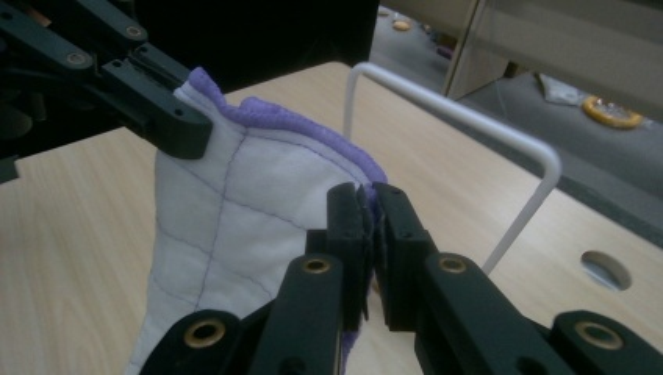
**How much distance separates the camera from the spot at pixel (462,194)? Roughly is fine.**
429 millimetres.

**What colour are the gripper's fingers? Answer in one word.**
Black

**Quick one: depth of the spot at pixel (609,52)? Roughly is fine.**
1227 millimetres.

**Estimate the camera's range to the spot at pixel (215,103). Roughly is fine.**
125 millimetres.

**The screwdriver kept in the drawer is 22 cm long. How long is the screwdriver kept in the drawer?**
The screwdriver is 22 cm long.

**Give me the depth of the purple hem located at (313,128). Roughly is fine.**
108 millimetres.

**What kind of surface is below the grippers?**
It is a tabletop with a light wood look.

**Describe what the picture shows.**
Two black robot grippers hold up a quilted white cloth item with purple edging over a light wood table, with a pale metal bar frame behind it.

